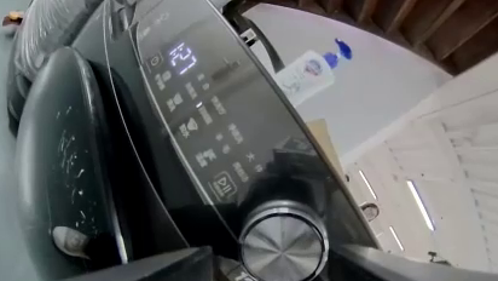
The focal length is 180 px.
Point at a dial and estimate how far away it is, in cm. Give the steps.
Pixel: (283, 246)
Opposite edges: (239, 244), (328, 244)
Size in pixels = 328 − 239 = 89 px
True size ≈ 6.2 cm
Depth = focal length × true size ÷ size in pixels = 180 × 6.2 ÷ 89 = 12.5 cm
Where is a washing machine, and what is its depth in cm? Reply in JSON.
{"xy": [198, 114], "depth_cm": 13.7}
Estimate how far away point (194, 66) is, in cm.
13.9
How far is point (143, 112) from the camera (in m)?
0.144
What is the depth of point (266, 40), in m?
1.050
